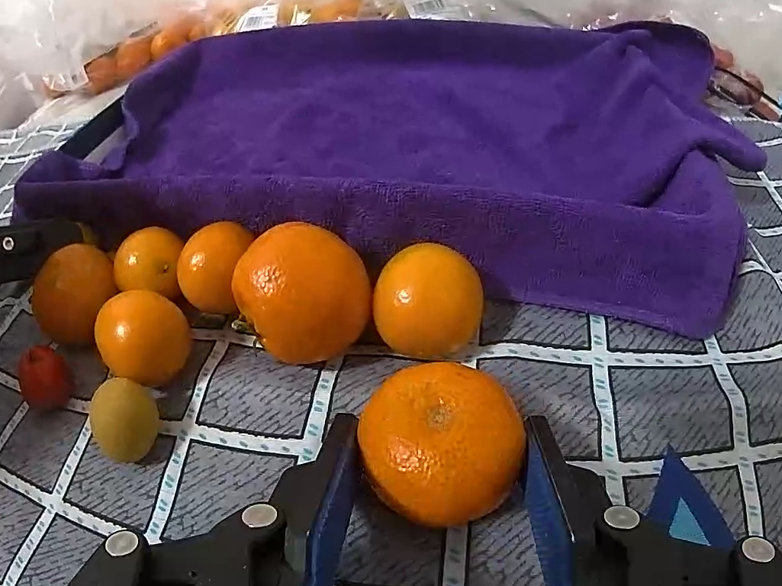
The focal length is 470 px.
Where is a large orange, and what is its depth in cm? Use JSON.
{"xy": [442, 434], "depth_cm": 9.6}
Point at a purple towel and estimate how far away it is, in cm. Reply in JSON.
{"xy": [556, 155], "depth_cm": 20.8}
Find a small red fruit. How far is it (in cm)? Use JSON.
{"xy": [43, 375], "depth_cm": 12.0}
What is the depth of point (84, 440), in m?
0.119
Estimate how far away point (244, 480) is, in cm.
11.6
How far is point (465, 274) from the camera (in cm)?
13.2
